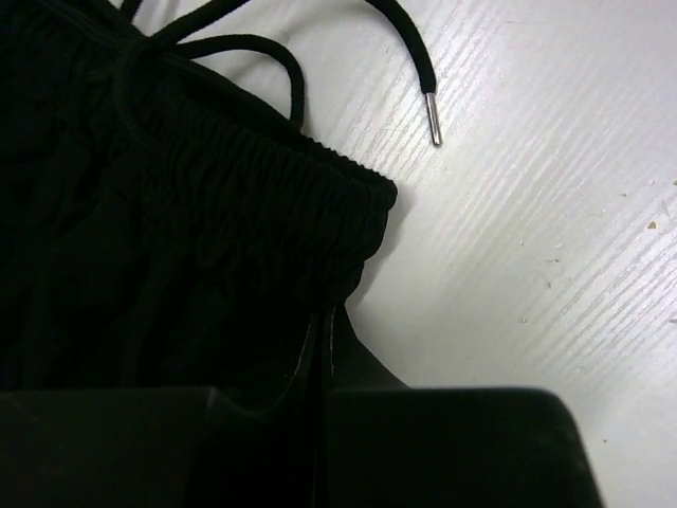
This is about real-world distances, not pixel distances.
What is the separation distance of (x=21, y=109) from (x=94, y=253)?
0.066 meters

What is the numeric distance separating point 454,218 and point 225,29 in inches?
4.41

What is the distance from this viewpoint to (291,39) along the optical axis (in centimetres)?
15.2

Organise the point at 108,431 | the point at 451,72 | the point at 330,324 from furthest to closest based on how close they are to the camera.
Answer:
the point at 451,72 > the point at 330,324 > the point at 108,431

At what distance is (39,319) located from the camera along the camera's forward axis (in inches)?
7.17

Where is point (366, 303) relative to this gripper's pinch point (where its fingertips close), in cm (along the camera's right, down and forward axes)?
(1.5, -0.2, 0.9)

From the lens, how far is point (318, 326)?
4.58 inches

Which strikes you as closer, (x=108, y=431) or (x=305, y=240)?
(x=108, y=431)

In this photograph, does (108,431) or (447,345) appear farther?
(447,345)

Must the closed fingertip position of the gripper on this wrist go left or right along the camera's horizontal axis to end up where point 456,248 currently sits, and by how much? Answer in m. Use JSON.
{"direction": "right", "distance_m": 0.046}

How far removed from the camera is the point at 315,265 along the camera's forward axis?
0.472ft

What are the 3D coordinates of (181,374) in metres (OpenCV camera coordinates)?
(-0.065, 0.048, 0.171)

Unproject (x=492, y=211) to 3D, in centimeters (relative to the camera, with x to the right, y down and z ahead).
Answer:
(5.2, -1.6, 14.2)

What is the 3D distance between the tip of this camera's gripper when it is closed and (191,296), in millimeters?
59

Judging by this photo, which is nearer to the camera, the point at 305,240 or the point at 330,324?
the point at 330,324

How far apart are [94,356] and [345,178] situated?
13.9 centimetres

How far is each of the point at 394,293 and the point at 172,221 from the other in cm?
8.8

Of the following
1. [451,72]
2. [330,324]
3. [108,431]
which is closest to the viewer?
[108,431]

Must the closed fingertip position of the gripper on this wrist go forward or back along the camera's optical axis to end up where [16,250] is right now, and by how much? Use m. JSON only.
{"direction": "forward", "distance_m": 0.040}

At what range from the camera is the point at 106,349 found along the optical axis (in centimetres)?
18.3

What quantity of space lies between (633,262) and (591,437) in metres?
0.062

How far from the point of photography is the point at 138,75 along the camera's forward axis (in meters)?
0.145

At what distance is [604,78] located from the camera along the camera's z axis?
128 mm

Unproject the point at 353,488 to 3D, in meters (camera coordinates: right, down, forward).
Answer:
(0.001, 0.016, 0.029)

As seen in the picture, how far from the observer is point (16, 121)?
17.2 cm

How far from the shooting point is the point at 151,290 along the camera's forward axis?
17.1 centimetres

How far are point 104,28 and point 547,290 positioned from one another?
18.7 cm
